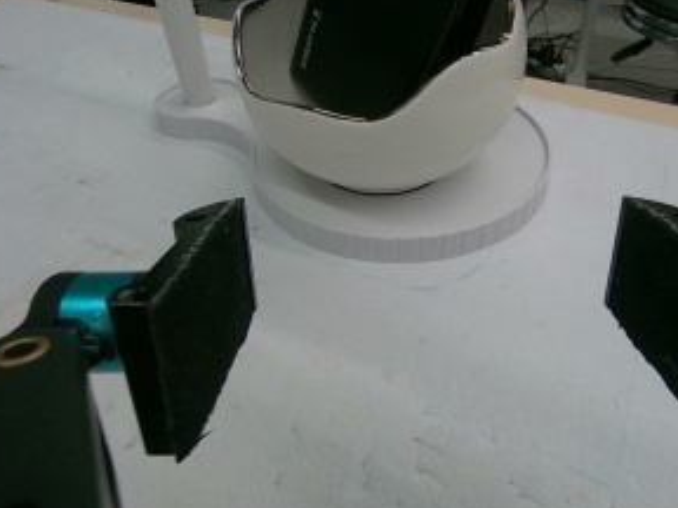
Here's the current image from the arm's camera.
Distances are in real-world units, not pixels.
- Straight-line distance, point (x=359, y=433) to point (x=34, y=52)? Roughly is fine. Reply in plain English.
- roughly 18 inches
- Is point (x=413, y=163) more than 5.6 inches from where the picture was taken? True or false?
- true
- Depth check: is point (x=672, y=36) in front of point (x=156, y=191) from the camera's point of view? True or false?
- false
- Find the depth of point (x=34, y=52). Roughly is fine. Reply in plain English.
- About 18 inches.
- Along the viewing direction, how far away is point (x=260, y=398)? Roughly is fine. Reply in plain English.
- 8 inches.
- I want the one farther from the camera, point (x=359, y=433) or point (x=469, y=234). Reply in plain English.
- Looks like point (x=469, y=234).
